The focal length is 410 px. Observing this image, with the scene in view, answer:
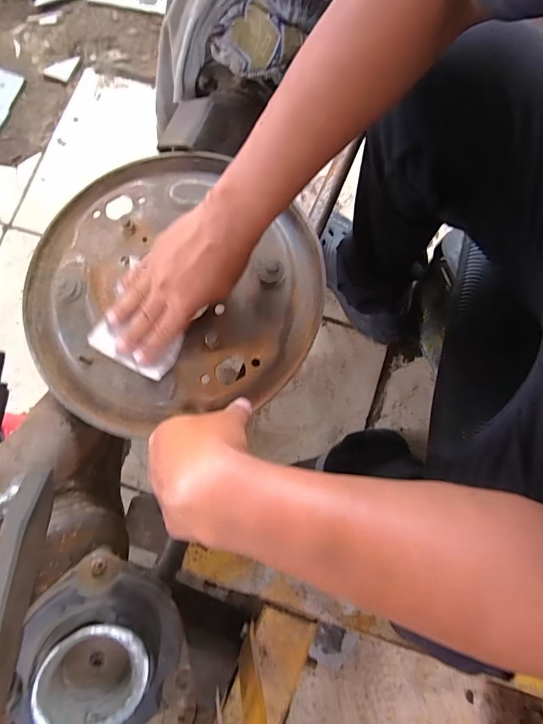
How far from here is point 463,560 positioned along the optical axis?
0.645ft

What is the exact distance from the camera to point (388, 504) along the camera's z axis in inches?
8.72

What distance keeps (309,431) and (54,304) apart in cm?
46.9

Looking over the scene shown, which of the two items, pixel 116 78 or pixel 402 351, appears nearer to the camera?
pixel 402 351

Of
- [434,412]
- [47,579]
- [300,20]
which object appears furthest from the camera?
[434,412]

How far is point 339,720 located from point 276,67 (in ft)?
2.921

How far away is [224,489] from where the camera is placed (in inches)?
8.67

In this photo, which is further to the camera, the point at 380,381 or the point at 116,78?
the point at 116,78

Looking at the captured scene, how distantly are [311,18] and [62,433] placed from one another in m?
0.493

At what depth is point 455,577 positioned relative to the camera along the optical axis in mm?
195

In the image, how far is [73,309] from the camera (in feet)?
1.342

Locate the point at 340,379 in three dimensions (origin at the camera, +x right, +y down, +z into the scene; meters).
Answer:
(0.125, 0.032, 0.750)

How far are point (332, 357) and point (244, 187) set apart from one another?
0.476 meters

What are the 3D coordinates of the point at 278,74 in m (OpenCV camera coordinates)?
(0.008, -0.314, 0.449)

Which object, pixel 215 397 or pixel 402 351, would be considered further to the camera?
pixel 402 351

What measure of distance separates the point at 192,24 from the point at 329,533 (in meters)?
0.508

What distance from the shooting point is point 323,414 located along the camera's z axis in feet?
2.415

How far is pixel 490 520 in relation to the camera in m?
0.208

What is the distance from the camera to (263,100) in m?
0.484

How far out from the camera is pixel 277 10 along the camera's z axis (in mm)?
420

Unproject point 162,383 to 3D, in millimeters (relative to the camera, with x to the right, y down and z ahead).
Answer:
(-104, 21, 392)

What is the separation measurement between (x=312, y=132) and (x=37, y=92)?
89.9cm

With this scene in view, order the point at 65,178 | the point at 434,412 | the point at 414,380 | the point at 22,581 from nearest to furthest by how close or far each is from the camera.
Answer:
the point at 22,581 < the point at 434,412 < the point at 414,380 < the point at 65,178
